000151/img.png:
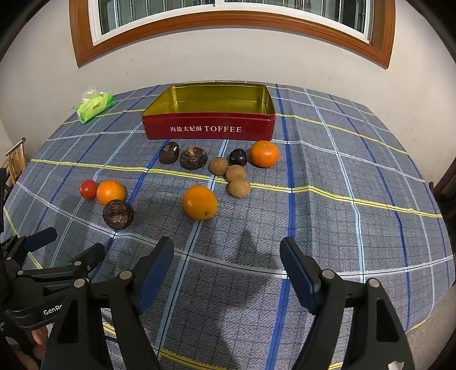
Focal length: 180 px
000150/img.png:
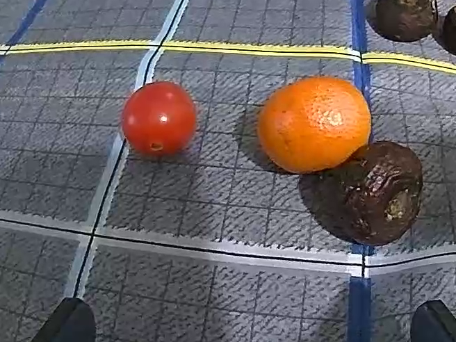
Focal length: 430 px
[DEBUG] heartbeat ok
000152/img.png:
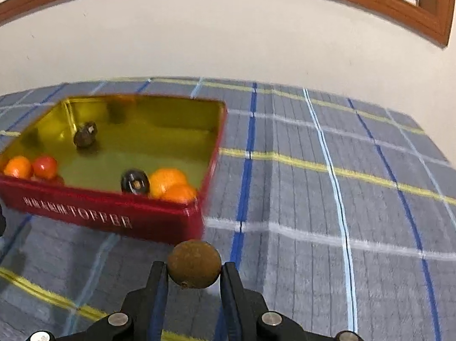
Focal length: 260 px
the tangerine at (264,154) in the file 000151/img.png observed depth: 227 mm.
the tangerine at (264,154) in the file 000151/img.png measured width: 42 mm.
